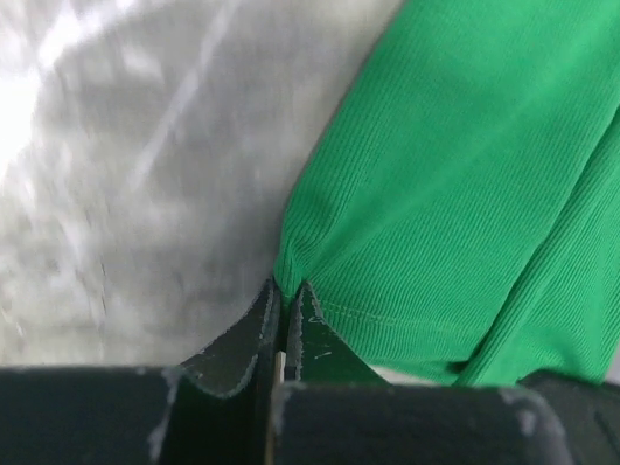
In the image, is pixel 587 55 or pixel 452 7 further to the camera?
pixel 587 55

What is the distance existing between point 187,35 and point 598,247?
17.7 centimetres

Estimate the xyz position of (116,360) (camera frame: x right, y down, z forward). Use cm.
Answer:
(-6.1, 4.0, 14.2)

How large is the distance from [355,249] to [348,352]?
0.214 ft

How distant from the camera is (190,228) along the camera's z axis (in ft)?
0.434

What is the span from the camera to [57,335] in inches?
5.16

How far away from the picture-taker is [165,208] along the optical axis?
12.7cm

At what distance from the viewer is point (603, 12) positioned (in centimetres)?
14.9

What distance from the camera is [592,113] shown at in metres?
0.161

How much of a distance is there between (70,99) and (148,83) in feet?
0.060

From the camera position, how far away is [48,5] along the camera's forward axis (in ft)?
0.319

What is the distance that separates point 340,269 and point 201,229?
0.156 ft

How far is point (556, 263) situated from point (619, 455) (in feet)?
0.302

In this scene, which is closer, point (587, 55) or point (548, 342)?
point (587, 55)

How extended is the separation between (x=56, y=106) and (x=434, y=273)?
126 millimetres

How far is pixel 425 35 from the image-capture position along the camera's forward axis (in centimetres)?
13.0

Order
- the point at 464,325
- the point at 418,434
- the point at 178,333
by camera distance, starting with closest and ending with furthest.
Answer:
1. the point at 418,434
2. the point at 178,333
3. the point at 464,325

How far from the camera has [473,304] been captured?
175 millimetres

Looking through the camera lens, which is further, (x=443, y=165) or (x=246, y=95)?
(x=443, y=165)

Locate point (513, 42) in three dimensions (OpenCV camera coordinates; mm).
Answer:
(63, -59, 142)

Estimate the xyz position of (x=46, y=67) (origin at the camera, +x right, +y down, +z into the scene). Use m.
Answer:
(-0.059, -0.037, 0.102)

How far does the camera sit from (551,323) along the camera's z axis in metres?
0.195

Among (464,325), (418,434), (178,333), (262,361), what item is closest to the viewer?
(418,434)
